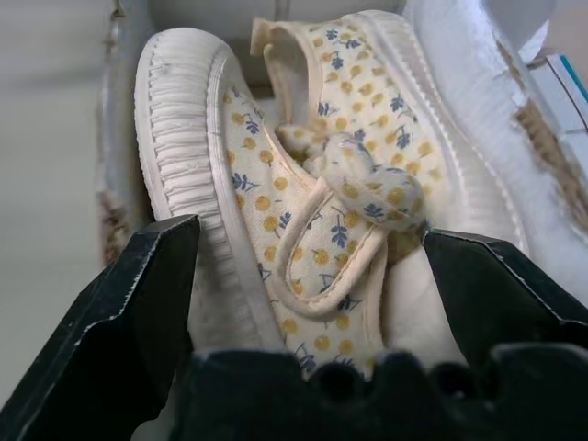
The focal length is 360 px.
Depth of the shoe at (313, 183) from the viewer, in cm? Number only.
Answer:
10.9
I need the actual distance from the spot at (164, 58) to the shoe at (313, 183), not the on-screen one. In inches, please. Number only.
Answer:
2.5
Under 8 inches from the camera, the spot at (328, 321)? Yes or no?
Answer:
yes
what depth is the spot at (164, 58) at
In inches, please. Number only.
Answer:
4.6
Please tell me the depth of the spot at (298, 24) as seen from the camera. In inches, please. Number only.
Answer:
6.1
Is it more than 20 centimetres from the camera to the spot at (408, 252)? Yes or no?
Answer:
no
